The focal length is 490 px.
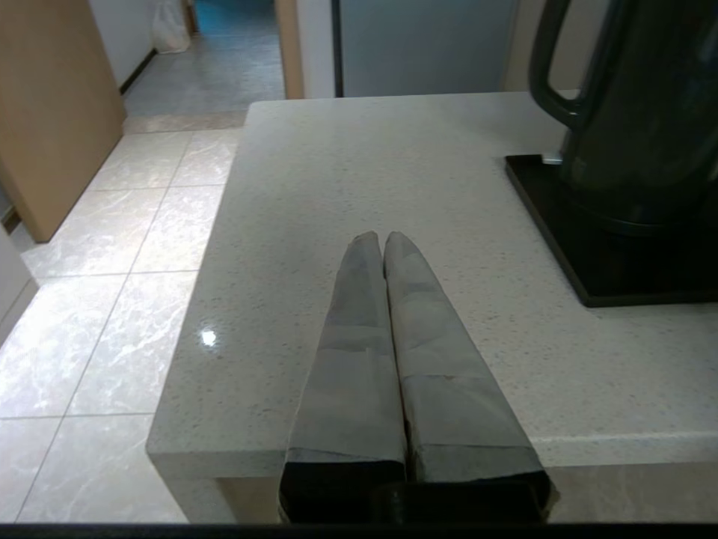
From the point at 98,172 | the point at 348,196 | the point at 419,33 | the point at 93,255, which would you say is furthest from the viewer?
the point at 98,172

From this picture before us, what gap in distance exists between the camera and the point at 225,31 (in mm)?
4890

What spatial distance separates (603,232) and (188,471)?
1.469 ft

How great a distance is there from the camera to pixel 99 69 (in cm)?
272.7

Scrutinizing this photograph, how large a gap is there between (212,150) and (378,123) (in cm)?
225.3

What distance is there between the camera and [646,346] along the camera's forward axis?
0.402m

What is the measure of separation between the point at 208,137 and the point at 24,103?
1.088m

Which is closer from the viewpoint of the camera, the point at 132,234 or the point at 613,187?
the point at 613,187

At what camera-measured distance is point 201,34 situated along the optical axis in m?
4.824

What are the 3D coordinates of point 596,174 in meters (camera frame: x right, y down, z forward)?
(0.237, -0.095, 0.498)

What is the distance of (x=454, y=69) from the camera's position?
5.925 ft

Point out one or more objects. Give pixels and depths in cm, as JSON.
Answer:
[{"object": "tiled floor", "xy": [105, 299], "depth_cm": 178.2}]

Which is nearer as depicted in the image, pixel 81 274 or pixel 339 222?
pixel 339 222

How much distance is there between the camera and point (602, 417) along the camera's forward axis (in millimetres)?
352

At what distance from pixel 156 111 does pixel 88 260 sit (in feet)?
5.719

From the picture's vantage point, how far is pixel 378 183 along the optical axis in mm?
603

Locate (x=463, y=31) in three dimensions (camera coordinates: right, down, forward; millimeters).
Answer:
(361, -825, 1710)

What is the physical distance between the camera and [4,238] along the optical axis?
164.5 cm
